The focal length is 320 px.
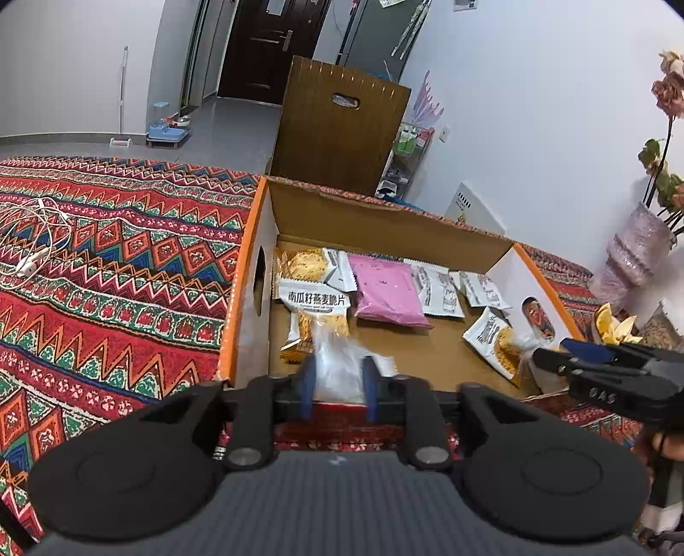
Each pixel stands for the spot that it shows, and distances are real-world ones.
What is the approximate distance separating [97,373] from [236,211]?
0.815 ft

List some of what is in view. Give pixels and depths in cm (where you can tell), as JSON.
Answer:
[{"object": "patterned woven cloth", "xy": [128, 265], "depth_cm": 25.2}, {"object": "pet water dispenser", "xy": [164, 124]}]

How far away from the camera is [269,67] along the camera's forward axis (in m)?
3.496

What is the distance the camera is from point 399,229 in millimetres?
350

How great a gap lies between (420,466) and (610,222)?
94.8cm

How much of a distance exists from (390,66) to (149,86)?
1.987 metres

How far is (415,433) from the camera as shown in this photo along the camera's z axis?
0.226 feet

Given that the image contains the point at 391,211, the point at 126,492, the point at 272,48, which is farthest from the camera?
the point at 272,48

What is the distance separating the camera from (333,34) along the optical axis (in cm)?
328.0

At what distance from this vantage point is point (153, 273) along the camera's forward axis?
257 mm

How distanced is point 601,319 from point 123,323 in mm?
611

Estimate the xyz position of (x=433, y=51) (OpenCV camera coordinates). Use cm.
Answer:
(66.2, -165.9, 174.8)

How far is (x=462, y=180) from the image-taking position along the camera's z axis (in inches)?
54.69

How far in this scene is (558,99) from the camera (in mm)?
794

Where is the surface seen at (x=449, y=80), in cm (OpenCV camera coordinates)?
(65.5, -123.1, 155.7)

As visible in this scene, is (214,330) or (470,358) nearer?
(214,330)

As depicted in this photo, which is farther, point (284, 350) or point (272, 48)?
point (272, 48)

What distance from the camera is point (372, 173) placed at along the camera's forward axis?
3.368 feet
